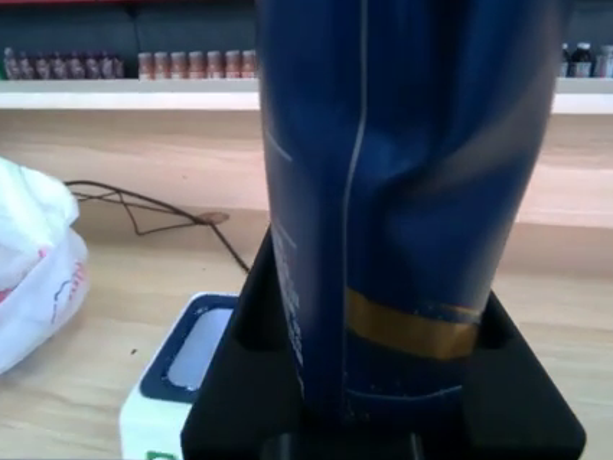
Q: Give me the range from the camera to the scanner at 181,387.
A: around 27.1 centimeters
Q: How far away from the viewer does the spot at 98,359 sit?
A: around 39.1 centimeters
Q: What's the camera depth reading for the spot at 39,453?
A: around 30.7 centimeters
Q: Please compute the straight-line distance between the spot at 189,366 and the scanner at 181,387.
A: around 1.5 centimeters
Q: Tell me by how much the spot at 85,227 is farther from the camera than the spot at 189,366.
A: around 34.5 centimeters
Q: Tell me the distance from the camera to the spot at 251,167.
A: around 64.8 centimeters
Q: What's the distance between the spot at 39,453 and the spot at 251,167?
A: around 42.1 centimeters
